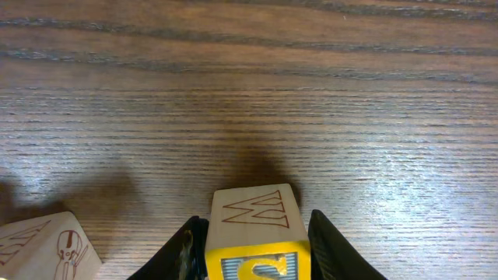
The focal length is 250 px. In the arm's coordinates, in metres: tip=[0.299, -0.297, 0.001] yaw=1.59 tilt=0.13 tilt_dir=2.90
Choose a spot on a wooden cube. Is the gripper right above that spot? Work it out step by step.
Wooden cube: pixel (257, 243)
Spot straight below the gripper: (246, 229)
Error right in the picture ≈ 0.002 m
Error up in the picture ≈ 0.011 m (measured in the arm's xy plane; from this camera angle, the point appears below the landing spot)
Picture right, in the arm's axes = (cos(yaw), sin(yaw)) = (cos(1.59), sin(1.59)) = (-0.019, 1.000)
Picture up, in the arm's axes = (-sin(yaw), cos(yaw)) = (-1.000, -0.019)
Move = error right × picture right + error up × picture up = 0.002 × (-0.019, 1.000) + 0.011 × (-1.000, -0.019) = (-0.011, 0.002) m
New position = tip + move = (0.299, -0.297) + (-0.011, 0.002) = (0.288, -0.295) m
Distance to move = √((-0.011)² + 0.002²) = 0.011 m
Lined up (within 0.02 m)? 0.011 < 0.02, so yes
